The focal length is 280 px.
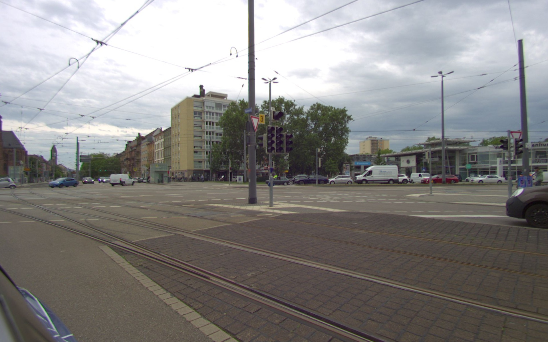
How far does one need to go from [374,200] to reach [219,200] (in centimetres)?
873

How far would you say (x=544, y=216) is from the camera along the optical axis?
7020 mm

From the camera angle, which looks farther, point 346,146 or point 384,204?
point 346,146

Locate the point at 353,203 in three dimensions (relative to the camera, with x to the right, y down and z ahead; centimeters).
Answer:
(411, 158, 1396)

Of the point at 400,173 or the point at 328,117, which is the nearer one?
the point at 400,173

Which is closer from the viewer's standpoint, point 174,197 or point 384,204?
point 384,204

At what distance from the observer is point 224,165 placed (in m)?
72.0

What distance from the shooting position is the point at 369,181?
3911 cm

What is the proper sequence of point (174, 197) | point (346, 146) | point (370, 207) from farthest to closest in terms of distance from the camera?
1. point (346, 146)
2. point (174, 197)
3. point (370, 207)

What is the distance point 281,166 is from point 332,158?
18424mm

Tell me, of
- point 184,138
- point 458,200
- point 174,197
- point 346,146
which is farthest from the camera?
point 184,138

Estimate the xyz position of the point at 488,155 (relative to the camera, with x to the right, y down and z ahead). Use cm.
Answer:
(4795, -308, 6245)

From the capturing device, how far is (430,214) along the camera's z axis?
32.6 ft

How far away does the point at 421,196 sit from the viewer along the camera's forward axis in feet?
63.2

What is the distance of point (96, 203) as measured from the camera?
15.6 meters

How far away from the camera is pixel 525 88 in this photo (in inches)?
640

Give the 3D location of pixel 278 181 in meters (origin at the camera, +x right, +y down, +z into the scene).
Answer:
(1.38, 1.62, 42.38)

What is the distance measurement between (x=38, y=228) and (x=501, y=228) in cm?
1182

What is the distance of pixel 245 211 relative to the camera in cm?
1084

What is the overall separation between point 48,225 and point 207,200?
8.11 meters

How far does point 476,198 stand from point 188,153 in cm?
7036

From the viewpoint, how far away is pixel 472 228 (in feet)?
22.6

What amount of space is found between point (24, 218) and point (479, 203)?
1933 centimetres
